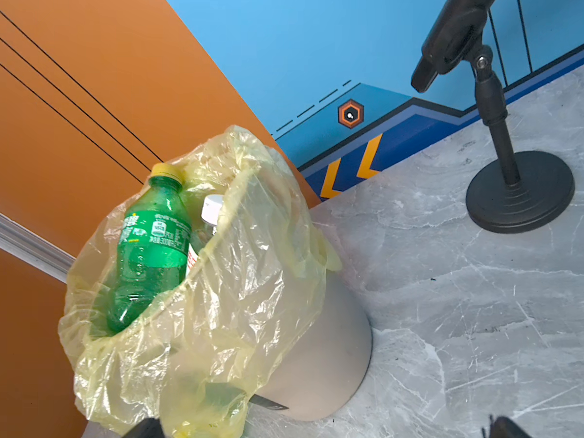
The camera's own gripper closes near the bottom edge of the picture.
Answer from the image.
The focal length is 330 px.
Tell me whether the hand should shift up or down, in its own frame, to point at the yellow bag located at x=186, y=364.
Move the gripper down.
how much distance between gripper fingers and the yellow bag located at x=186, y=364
It measures 5.9 inches.
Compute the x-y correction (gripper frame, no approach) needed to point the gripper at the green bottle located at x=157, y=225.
Move 5.9 inches left and 1.3 inches down.
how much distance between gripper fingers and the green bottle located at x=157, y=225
It measures 10.5 inches.
